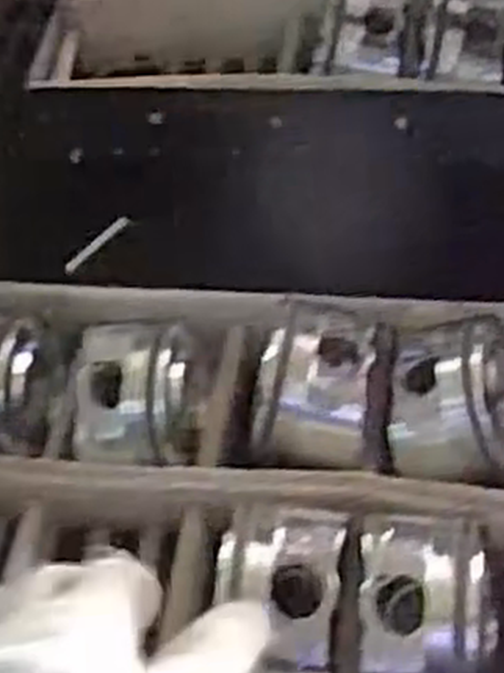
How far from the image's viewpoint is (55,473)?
54.4cm

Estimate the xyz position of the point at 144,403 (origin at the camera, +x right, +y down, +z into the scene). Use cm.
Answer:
(-5.1, 3.2, 52.9)

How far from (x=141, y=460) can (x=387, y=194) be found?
27.7 cm

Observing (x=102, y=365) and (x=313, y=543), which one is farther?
(x=102, y=365)

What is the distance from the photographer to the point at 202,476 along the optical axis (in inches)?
20.70

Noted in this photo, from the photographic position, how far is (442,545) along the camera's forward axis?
0.458 m

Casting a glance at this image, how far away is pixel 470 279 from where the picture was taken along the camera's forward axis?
69.9cm

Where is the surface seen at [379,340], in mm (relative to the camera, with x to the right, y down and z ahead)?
(66, 2, 568)

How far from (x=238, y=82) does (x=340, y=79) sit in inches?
2.84

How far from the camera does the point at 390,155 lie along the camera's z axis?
27.85 inches

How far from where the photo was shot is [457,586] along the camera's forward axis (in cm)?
44.5

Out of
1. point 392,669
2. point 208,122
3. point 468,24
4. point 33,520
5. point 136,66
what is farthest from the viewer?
point 136,66

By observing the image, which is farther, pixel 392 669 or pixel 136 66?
pixel 136 66

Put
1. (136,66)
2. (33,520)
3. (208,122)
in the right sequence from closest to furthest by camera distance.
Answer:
(33,520), (208,122), (136,66)

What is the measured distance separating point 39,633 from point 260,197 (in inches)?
17.11

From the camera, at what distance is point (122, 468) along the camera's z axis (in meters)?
0.533

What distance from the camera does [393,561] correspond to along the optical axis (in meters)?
0.461

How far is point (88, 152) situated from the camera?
2.569 feet

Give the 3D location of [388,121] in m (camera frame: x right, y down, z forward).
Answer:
(0.088, -0.138, 0.705)

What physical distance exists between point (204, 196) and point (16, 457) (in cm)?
27.8

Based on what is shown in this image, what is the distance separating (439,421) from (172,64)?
41.6cm

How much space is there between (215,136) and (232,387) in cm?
23.5
